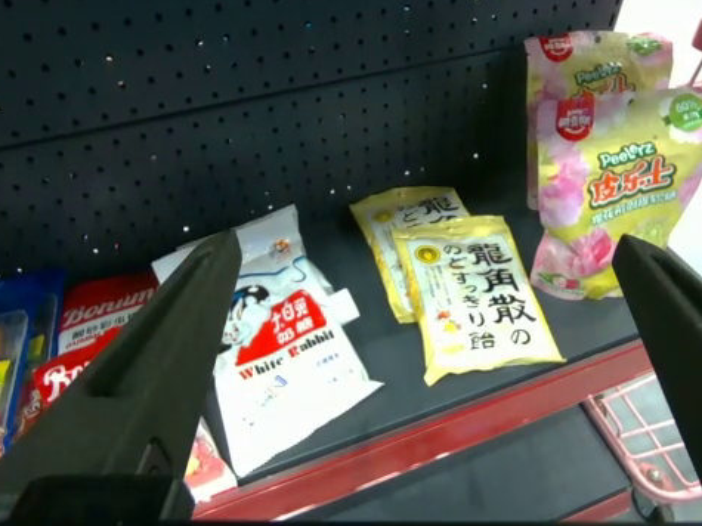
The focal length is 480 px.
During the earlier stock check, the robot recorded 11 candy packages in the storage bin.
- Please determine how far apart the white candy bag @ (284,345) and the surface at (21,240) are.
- It comes to 296 mm.
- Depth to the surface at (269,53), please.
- The surface at (269,53) sits about 465 mm away.
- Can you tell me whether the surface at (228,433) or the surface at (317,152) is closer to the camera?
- That's the surface at (228,433).
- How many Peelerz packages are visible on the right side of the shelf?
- Two packages
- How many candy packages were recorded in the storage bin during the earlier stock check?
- 11 candy packages
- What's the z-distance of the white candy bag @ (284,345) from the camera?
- It's 441 mm away.
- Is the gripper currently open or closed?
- The gripper is open.
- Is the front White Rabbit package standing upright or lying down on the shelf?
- Lying down
